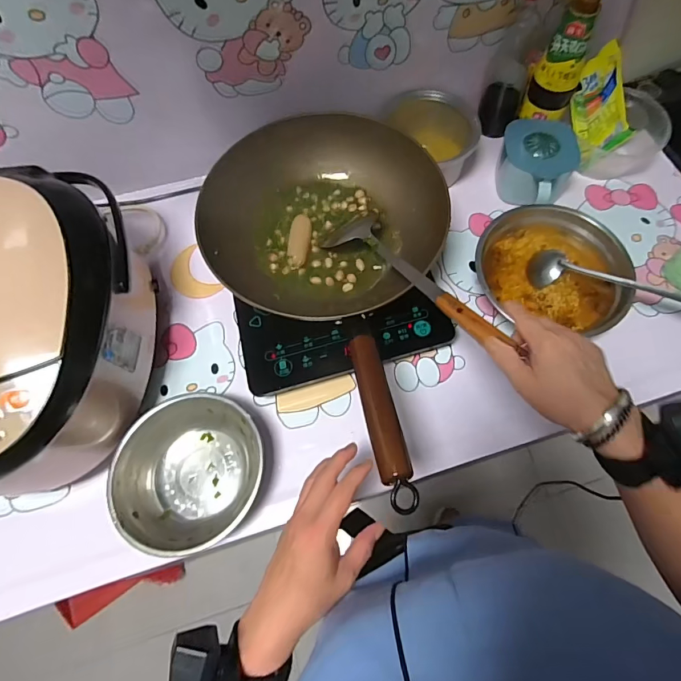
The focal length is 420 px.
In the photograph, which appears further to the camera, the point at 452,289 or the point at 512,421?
the point at 452,289

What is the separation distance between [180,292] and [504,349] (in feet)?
1.603

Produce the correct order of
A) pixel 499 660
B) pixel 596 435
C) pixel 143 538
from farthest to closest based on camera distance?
1. pixel 143 538
2. pixel 596 435
3. pixel 499 660

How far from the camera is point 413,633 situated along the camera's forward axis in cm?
24.0

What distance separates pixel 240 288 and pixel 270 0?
0.365 meters

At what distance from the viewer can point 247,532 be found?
20.55 inches

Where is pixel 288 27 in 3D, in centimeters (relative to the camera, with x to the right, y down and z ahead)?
(-6.8, -42.0, 54.2)

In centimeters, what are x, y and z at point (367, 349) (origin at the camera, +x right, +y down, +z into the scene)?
(3.0, 0.8, 45.7)

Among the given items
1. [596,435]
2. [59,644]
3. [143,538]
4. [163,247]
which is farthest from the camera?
[59,644]

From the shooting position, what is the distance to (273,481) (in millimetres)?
552

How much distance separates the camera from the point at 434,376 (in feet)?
1.904

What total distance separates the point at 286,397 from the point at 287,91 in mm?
525

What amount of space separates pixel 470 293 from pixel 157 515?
49.8 centimetres

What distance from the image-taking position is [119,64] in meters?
0.610

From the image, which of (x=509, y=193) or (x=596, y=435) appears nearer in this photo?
(x=596, y=435)

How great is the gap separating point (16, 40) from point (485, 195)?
2.166 feet

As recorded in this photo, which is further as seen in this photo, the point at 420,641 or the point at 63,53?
the point at 63,53

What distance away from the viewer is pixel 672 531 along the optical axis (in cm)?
33.7

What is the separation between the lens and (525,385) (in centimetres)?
34.9

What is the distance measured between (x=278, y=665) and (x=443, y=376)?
362 mm

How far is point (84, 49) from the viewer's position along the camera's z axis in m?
0.526

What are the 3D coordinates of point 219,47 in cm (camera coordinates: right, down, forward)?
(-16.2, -39.5, 55.5)

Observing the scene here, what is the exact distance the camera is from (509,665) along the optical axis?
8.34 inches
